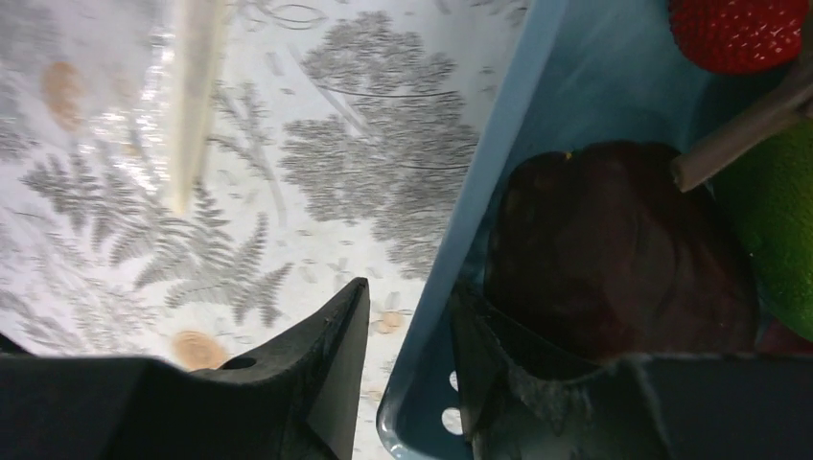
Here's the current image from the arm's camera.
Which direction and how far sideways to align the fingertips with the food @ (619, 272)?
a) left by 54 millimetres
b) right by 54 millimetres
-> b
